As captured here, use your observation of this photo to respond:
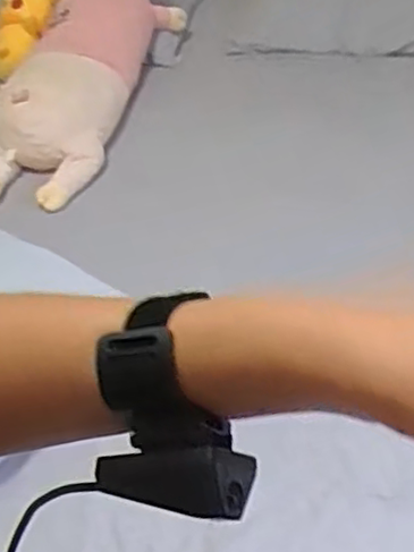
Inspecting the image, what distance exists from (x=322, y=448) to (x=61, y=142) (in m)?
0.837

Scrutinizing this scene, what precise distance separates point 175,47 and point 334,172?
49.7cm

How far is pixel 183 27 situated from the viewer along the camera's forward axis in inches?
75.84

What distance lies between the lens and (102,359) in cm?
31.3

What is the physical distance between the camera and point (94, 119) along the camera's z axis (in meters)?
1.545

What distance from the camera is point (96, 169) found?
1.543 m

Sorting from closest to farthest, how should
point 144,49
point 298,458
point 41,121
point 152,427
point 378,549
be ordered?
point 152,427 < point 378,549 < point 298,458 < point 41,121 < point 144,49

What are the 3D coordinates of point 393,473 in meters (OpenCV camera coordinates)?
(0.255, 0.271, 0.977)

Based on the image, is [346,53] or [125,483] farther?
[346,53]

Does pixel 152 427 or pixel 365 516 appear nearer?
pixel 152 427

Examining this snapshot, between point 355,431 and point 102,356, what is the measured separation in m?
0.775

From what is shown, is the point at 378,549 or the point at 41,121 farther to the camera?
the point at 41,121

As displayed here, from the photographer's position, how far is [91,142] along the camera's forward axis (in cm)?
151.3

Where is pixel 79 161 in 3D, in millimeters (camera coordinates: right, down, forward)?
(-248, -221, 1533)

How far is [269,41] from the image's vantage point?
1.931 metres

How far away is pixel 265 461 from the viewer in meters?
0.989

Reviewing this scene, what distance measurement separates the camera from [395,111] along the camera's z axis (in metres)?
1.887

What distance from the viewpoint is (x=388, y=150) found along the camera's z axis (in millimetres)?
1883

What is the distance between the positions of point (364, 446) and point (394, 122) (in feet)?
3.627

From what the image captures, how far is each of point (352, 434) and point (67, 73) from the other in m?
0.993

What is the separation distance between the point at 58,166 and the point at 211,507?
1305 millimetres

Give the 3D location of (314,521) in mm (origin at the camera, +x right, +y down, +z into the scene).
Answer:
(143, 327, 948)

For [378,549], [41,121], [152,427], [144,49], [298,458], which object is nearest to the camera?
[152,427]
